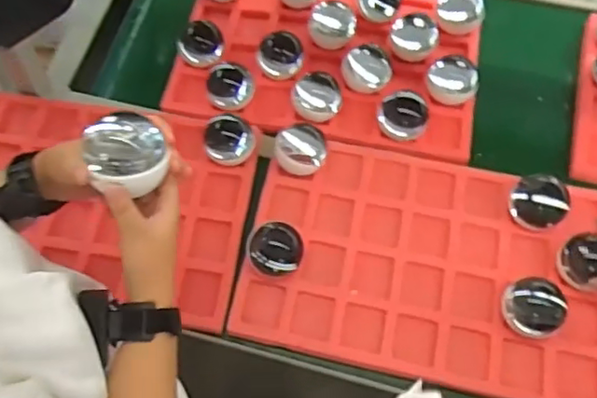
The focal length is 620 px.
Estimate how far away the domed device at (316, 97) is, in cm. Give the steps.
Opposite edges: (316, 71), (316, 122)
Real span ≈ 8.1 cm
Span in the image = 122 - 71 = 51 px
Distance from the camera = focal length × real span / span in the image = 620 × 8.1 / 51 = 98.5 cm
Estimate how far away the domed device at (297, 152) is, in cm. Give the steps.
Opposite edges: (273, 149), (327, 149)
Real span ≈ 7.8 cm
Span in the image = 327 - 273 = 54 px
Distance from the camera = focal length × real span / span in the image = 620 × 7.8 / 54 = 89.6 cm
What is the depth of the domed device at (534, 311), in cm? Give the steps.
Opposite edges: (501, 307), (568, 307)
Real span ≈ 8.6 cm
Span in the image = 568 - 501 = 67 px
Distance from the camera = focal length × real span / span in the image = 620 × 8.6 / 67 = 79.6 cm
